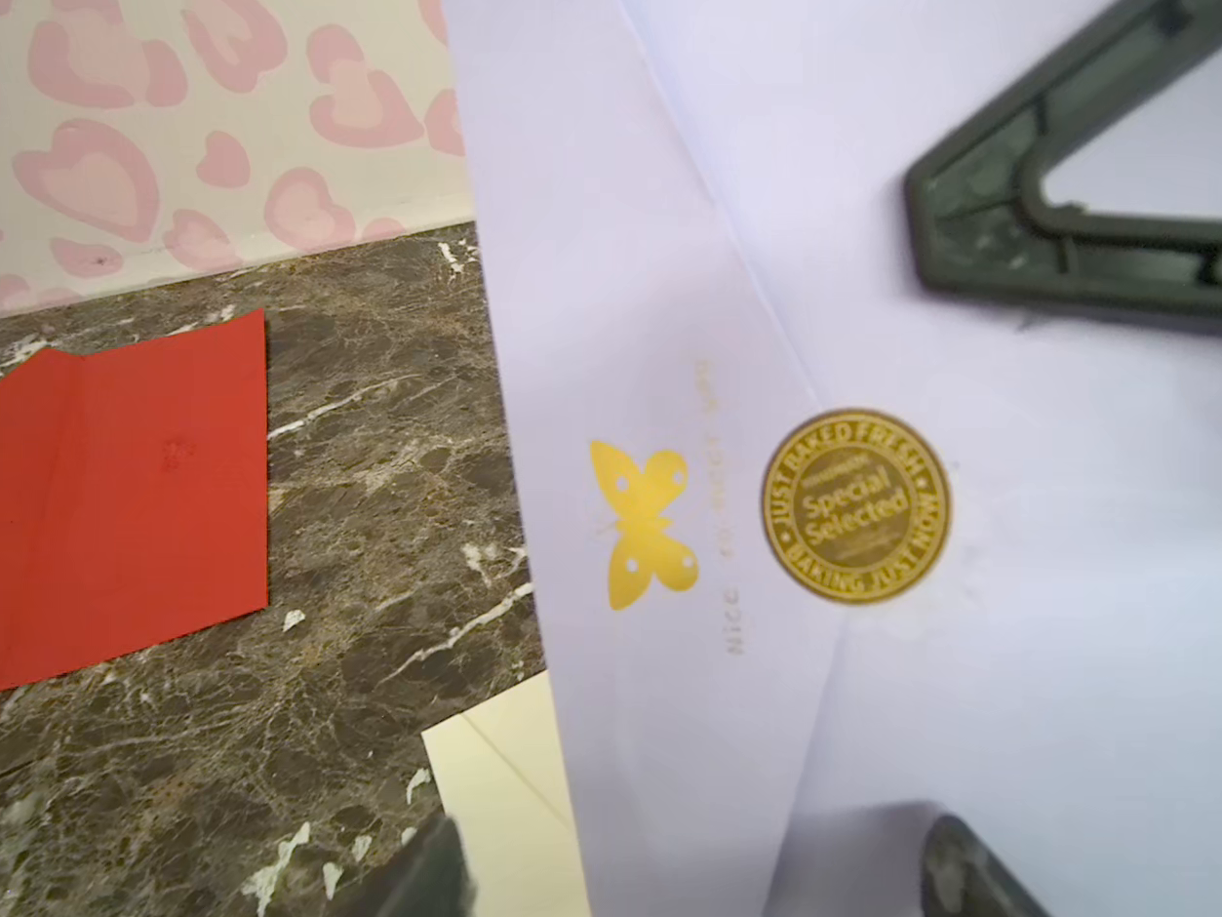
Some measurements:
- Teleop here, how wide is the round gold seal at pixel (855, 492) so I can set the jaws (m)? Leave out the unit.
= 0.024
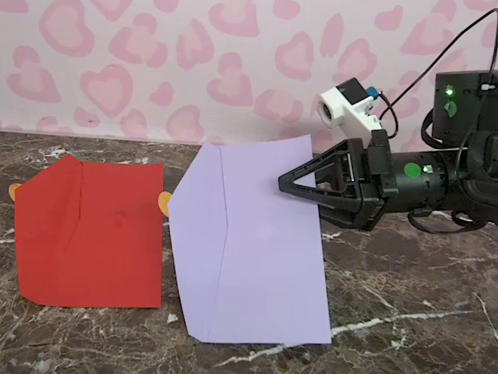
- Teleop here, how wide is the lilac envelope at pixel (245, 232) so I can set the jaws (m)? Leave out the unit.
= 0.141
